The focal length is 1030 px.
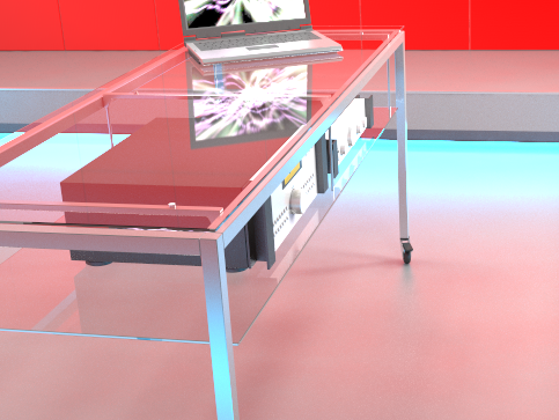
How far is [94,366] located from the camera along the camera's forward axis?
252 cm

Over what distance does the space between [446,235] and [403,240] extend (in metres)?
0.25

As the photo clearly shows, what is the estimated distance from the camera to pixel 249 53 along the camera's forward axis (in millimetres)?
2418

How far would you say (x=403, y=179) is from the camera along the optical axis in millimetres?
2903

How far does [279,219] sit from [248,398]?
0.64 m

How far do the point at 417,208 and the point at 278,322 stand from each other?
3.01 ft

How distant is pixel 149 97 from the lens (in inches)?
84.1

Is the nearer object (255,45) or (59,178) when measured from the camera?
(59,178)

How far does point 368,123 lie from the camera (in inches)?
99.7

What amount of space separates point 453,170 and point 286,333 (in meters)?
1.40

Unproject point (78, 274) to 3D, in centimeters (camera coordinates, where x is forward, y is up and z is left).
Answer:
(182, -11, 35)

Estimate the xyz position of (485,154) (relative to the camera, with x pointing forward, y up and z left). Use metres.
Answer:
(3.93, 0.22, -0.80)

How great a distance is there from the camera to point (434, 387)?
90.6 inches

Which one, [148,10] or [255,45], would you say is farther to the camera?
[148,10]

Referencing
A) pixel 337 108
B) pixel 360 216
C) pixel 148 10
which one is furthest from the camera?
pixel 148 10

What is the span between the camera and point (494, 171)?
147 inches

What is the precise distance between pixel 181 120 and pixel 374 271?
3.78 feet

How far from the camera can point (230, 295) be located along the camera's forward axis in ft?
5.54

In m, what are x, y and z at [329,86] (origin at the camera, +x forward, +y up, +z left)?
(2.14, 0.26, -0.10)

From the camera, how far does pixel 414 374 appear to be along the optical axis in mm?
2365

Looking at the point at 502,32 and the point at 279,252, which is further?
the point at 502,32

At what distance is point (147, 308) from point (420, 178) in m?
2.18

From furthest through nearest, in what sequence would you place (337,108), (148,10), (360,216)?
(148,10) > (360,216) > (337,108)
